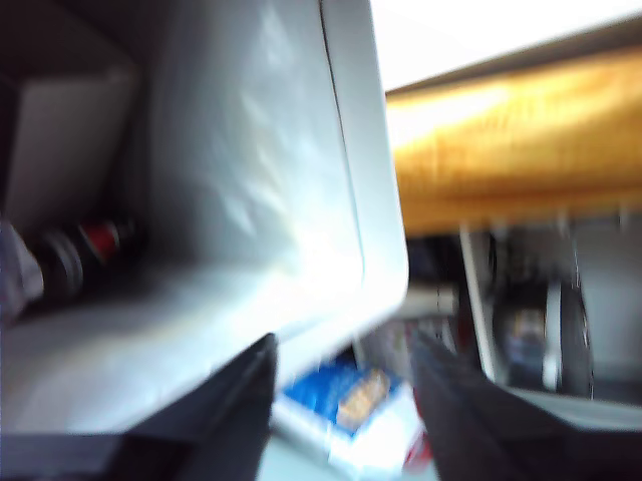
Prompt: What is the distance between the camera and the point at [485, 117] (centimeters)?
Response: 50.5cm

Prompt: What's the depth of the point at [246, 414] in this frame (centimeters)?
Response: 10.0cm

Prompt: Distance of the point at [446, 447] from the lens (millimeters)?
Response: 102mm

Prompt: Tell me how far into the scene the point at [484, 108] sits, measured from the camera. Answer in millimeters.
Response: 504mm

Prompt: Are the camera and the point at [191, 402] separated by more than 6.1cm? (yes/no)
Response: yes

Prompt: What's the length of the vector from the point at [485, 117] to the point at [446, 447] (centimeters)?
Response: 46.9cm

